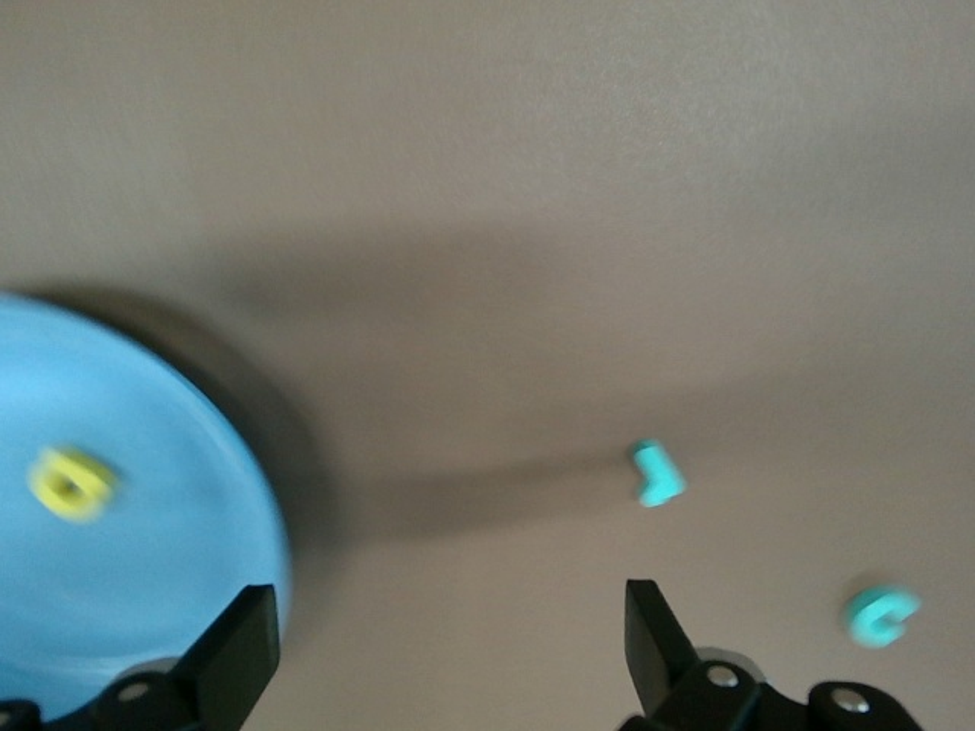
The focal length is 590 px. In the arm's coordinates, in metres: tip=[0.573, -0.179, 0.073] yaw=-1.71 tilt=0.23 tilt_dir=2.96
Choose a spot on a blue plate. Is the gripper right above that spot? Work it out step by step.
Blue plate: pixel (107, 594)
Going straight down, the gripper lands at: (468, 460)
Gap right in the image ~ -0.159 m
Gap up in the image ~ -0.060 m
Image right, in the arm's axes = (cos(yaw), sin(yaw)) = (cos(-1.71), sin(-1.71)) = (-0.139, -0.990)
Image up, in the arm's axes = (-sin(yaw), cos(yaw)) = (0.990, -0.139)
Move = gap right * image right + gap up * image up = -0.159 * (-0.139, -0.990) + (-0.060) * (0.990, -0.139) = (-0.037, 0.166) m
Target = tip + move = (0.573, -0.179) + (-0.037, 0.166) = (0.536, -0.013) m
Length of the move = sqrt((-0.037)**2 + 0.166**2) = 0.170 m
Lined up (within 0.02 m)? 0.170 >= 0.02, so no
